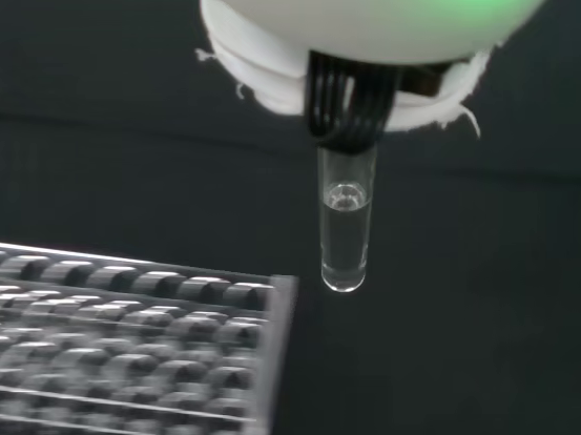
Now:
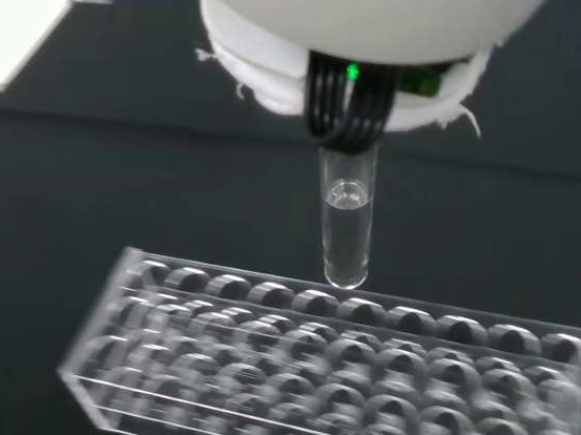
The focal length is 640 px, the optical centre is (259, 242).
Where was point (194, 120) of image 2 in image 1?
out of view
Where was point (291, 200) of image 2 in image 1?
[30, 175]
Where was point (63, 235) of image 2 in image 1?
out of view
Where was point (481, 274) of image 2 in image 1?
[205, 240]
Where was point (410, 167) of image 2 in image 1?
[152, 144]
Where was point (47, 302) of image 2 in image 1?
out of view
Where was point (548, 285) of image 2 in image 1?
[263, 247]
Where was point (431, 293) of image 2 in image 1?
[157, 259]
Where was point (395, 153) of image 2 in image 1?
[140, 131]
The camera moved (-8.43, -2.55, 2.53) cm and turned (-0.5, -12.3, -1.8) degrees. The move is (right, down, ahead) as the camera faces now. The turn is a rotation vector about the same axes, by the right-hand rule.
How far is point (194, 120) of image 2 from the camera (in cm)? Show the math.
In image 1: out of view, so can't triangulate
Estimated depth ≈ 53.5 cm
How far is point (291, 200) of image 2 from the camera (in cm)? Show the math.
In image 1: (30, 175)
Lens distortion: small
Without the rotation = (30, 175) rotated by (0.5, 12.3, 1.8) degrees = (178, 168)
Shift in x = 178 − 291 = -113 px
Pixels from centre = 178 − 259 = -81 px
Depth = (focal length × move right − pixels from centre × move ahead) / shift = (640 × (-8.43) − (-81) × 2.53) / (-113) = (-5395.2 − (-204.93)) / (-113) = -5190.27 / (-113) = 45.9 cm
